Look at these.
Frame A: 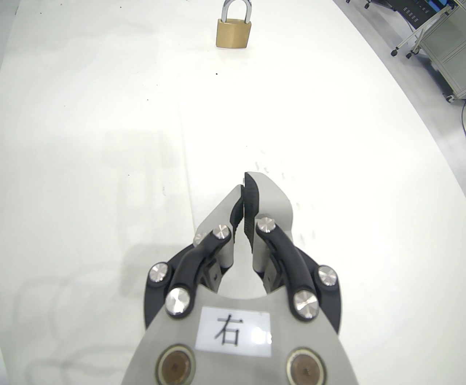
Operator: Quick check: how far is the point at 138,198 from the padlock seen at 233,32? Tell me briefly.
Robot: About 0.243 m, straight-line.
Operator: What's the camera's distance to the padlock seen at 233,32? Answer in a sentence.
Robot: Its depth is about 0.228 m.
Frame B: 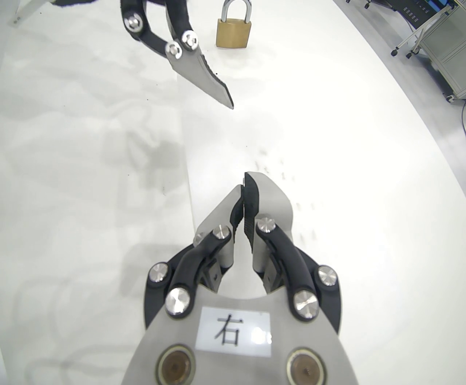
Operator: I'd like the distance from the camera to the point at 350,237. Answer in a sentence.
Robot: The camera is 0.181 m from the point at 350,237.
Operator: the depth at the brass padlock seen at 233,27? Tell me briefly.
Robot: 0.222 m or so.
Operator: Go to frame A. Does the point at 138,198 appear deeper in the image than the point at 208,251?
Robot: yes
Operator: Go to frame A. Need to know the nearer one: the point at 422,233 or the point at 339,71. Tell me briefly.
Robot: Closer: the point at 422,233
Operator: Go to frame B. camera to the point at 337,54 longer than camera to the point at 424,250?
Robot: yes
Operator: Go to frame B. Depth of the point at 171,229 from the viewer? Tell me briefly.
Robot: About 0.153 m.
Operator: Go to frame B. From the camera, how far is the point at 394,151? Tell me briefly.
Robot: 0.241 m from the camera.
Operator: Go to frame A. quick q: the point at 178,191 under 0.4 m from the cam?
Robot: yes
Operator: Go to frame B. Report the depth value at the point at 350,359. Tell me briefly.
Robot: Roughly 0.142 m.
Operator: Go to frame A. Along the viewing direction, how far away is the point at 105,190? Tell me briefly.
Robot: Looks like 0.154 m.
